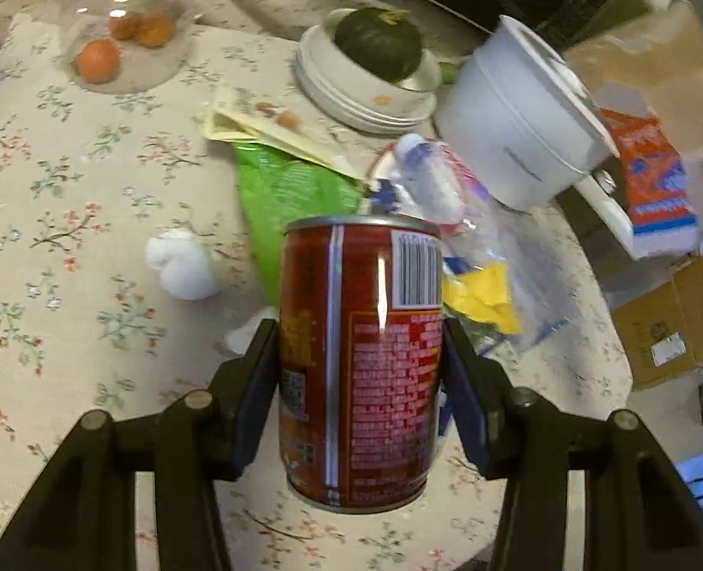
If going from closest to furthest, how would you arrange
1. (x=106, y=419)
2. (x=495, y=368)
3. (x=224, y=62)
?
(x=106, y=419) → (x=495, y=368) → (x=224, y=62)

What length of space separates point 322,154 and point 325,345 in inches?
8.68

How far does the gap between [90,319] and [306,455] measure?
0.173 meters

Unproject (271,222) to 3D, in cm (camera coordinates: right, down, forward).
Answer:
(-5.2, -4.0, 23.2)

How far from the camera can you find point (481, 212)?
1.401 feet

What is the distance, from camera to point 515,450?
7.0cm

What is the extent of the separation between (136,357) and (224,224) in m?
0.117

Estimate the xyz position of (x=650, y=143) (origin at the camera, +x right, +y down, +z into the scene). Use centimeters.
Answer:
(22.9, -9.9, 19.6)

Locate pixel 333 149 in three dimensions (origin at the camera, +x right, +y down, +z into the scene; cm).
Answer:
(-1.7, -11.9, 30.8)

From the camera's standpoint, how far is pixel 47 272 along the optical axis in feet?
0.579

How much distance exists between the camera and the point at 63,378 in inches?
6.40

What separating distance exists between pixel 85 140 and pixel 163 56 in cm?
13.8

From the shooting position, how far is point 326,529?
203mm

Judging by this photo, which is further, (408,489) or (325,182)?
(325,182)

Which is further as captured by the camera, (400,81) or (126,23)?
(400,81)

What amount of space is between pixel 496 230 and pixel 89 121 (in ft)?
1.470

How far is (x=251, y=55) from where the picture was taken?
0.346 metres

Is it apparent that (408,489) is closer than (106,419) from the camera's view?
No

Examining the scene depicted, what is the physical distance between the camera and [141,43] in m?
0.273

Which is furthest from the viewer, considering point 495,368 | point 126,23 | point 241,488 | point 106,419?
point 126,23

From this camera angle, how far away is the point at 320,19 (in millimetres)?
401

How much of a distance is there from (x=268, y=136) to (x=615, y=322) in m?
1.398

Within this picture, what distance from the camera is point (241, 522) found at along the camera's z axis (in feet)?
0.598
